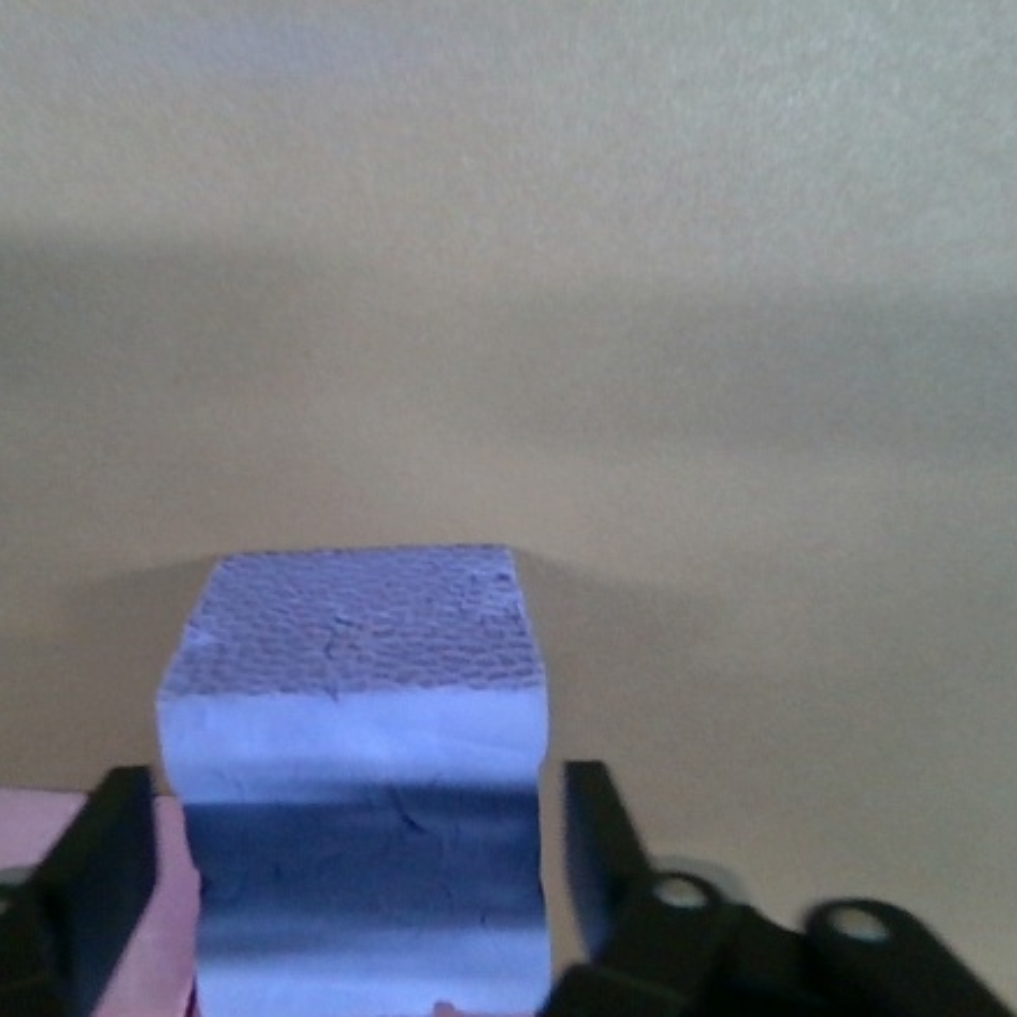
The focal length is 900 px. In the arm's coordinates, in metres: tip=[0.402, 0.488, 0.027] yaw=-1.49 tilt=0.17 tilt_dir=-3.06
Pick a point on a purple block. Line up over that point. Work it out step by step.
Purple block: at (354, 799)
Spot straight below the gripper: (361, 790)
Gap right in the image: about 0.000 m
Gap up in the image: about 0.018 m
Image right, in the arm's axes = (cos(yaw), sin(yaw)) = (cos(-1.49), sin(-1.49)) = (0.081, -0.997)
Image up, in the arm's axes = (-sin(yaw), cos(yaw)) = (0.997, 0.081)
Move = gap right * image right + gap up * image up = 0.000 * (0.081, -0.997) + 0.018 * (0.997, 0.081) = (0.018, 0.001) m
Target = tip + move = (0.402, 0.488) + (0.018, 0.001) = (0.420, 0.489) m
Length of the move = sqrt(0.018^2 + 0.001^2) = 0.018 m
Lined up before the move (within 0.02 m)? 0.018 < 0.02, so yes
